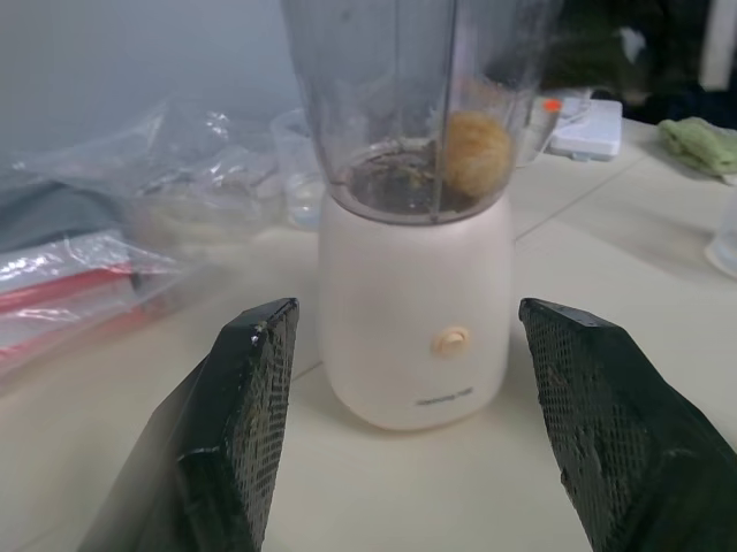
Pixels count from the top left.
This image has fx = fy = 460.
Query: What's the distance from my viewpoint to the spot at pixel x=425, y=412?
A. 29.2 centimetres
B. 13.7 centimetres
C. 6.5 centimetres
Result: A.
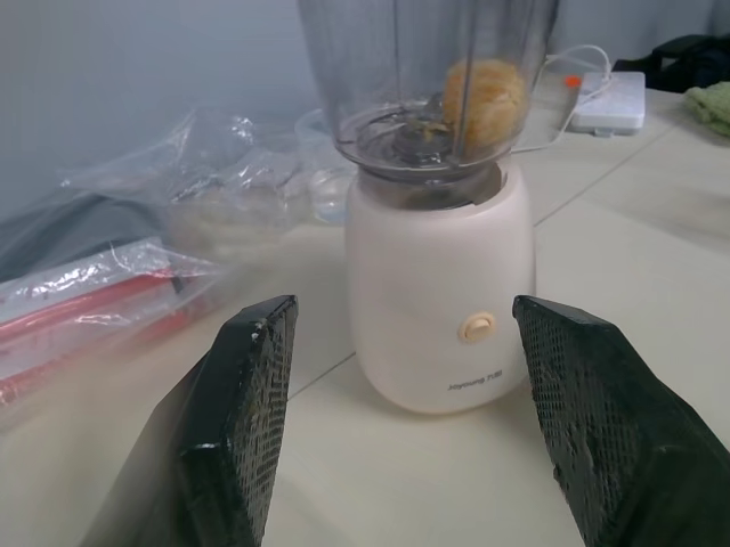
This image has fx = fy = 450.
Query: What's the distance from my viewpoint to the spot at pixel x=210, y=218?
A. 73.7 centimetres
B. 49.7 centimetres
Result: B.
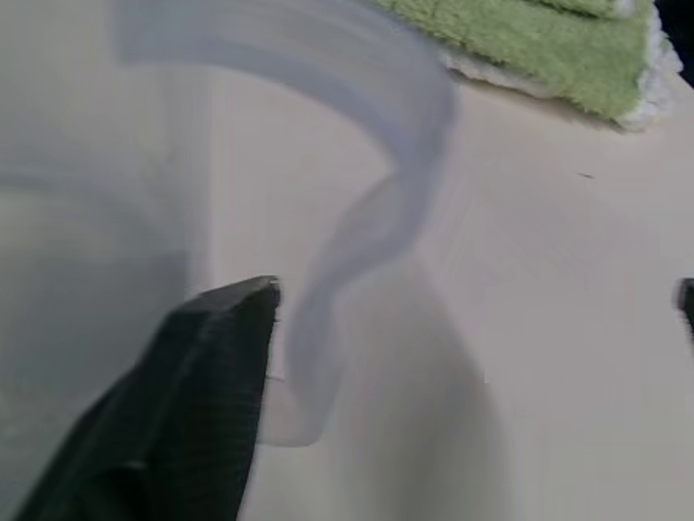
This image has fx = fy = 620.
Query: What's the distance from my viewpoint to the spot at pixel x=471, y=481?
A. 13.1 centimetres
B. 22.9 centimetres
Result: A.
